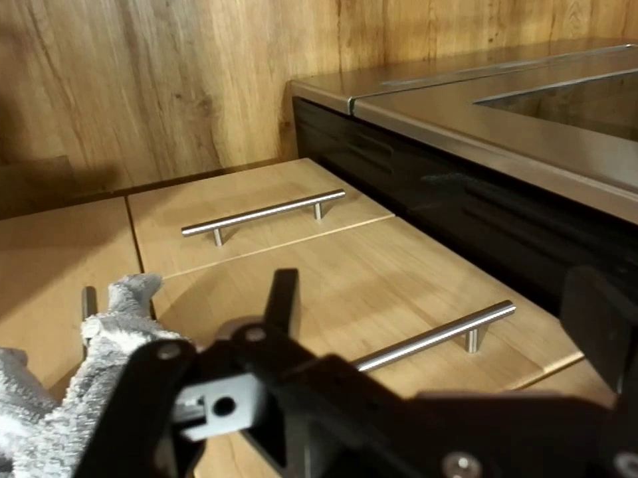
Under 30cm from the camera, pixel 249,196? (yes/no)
No
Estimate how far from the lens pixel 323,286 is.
48.8cm
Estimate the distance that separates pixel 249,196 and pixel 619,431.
65.2cm
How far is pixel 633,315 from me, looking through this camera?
12.3cm
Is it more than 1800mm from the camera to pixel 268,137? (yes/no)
No
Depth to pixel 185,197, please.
72.2cm
